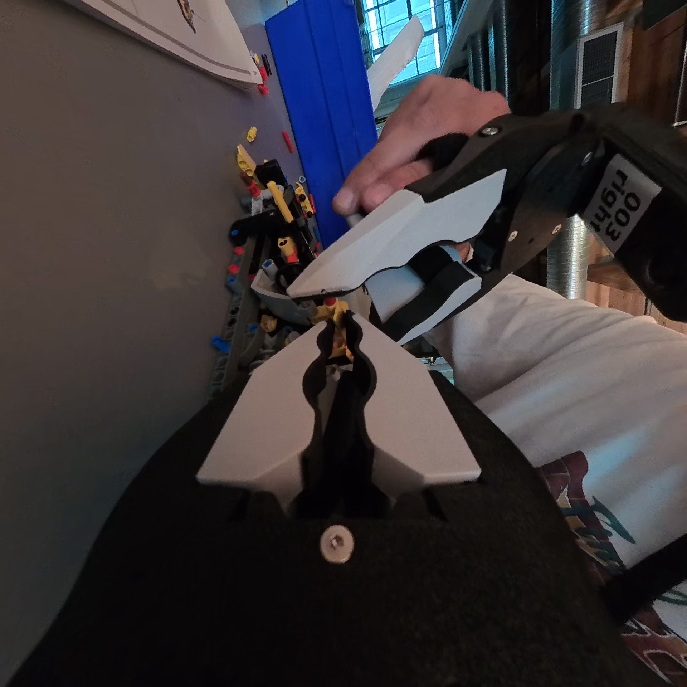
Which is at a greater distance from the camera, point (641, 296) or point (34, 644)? Point (641, 296).
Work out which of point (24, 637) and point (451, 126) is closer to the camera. Point (24, 637).
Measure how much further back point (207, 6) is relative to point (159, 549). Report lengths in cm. About 14.4 centimeters.
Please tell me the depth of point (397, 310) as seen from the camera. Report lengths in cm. About 17.8 centimeters.
